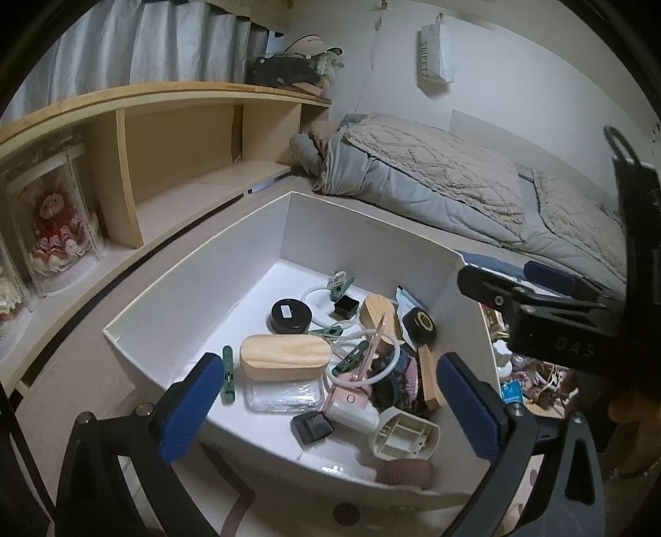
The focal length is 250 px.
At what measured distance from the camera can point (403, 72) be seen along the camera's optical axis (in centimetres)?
80.7

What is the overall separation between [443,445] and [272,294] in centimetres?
27.5

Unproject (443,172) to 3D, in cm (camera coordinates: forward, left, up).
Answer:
(69.7, -37.0, 35.6)

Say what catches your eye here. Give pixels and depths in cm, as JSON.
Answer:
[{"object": "white box", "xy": [198, 289], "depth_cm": 21.1}]

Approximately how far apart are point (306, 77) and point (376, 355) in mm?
1042

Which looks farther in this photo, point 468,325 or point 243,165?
point 243,165

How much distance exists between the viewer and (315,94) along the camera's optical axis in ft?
2.651

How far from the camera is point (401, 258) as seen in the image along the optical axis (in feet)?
1.156

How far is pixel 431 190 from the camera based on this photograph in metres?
0.702

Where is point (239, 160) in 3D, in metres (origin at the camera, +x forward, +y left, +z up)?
(0.920, 0.366, 0.507)

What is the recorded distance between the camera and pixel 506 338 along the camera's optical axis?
0.849 ft

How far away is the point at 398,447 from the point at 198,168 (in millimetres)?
904

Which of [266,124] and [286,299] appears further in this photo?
[266,124]

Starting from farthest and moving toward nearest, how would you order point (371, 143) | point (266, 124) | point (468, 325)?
point (266, 124), point (371, 143), point (468, 325)

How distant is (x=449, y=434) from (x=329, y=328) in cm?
18.3

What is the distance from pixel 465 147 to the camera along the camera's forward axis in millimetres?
787

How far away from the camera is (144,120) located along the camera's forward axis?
42.4cm

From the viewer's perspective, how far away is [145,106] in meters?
0.276
